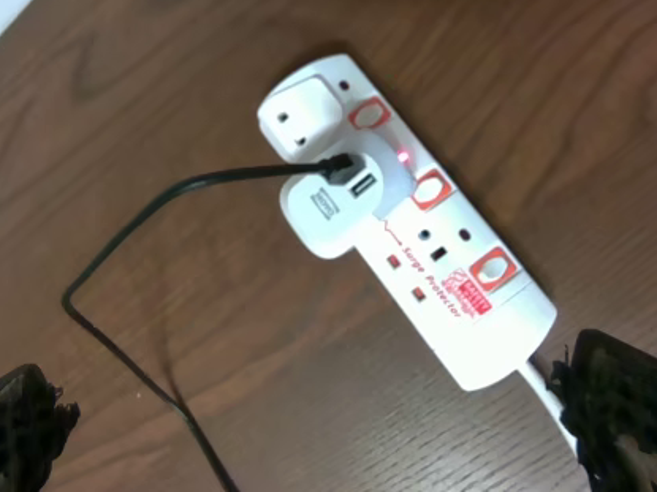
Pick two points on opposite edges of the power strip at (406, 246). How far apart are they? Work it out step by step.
Physical span: about 20.5 cm
Opposite edges: (276, 88), (510, 371)
Span in pixels = sqrt((510 - 276)^2 + (371 - 88)^2) = 367 px
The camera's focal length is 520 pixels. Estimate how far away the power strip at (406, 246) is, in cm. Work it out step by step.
Depth = focal length * physical span / span in pixels = 520 * 20.5 / 367 = 29.0 cm
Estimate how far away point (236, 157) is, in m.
0.349
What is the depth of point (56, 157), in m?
0.400
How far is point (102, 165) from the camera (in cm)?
38.6
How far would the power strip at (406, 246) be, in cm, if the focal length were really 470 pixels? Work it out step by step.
Depth = focal length * physical span / span in pixels = 470 * 20.5 / 367 = 26.3 cm
